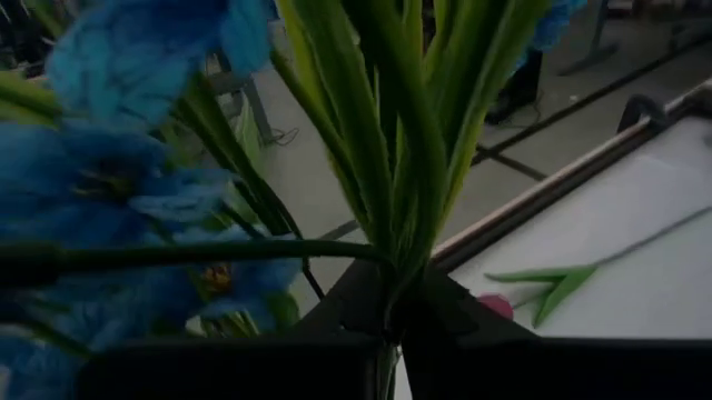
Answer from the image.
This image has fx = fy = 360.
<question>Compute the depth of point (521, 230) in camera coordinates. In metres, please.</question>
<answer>About 0.44 metres from the camera.</answer>
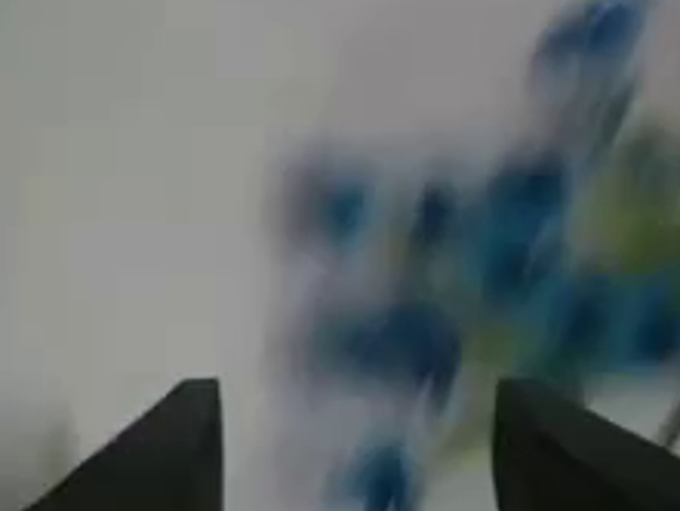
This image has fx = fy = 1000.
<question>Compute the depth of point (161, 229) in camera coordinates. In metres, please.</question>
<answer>About 0.28 metres from the camera.</answer>
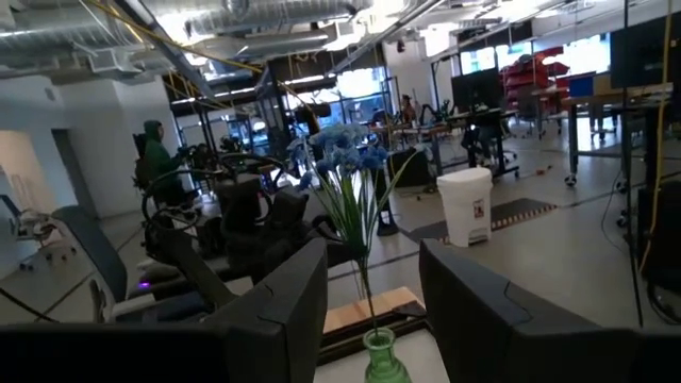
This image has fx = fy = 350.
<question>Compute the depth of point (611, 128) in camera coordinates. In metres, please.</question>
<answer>About 4.02 metres from the camera.</answer>
